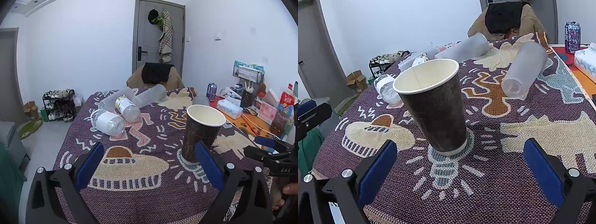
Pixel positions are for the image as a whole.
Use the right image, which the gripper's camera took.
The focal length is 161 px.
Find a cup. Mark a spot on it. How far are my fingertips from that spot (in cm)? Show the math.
Where the fingertips would meet: pixel (460, 137), depth: about 12.9 cm
Cup: pixel (435, 105), depth: about 18.4 cm
Forward = object depth - fingertip depth = 18.4 - 12.9 = 5.5 cm
Right of the fingertips: about -2.9 cm
Down from the fingertips: about -2.3 cm
Distance = sqrt(forward^2 + right^2 + down^2) = sqrt(5.5^2 + (-2.9)^2 + (-2.3)^2) = 6.6 cm
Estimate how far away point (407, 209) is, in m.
0.175
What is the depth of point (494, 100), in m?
0.351
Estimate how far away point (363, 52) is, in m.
2.228
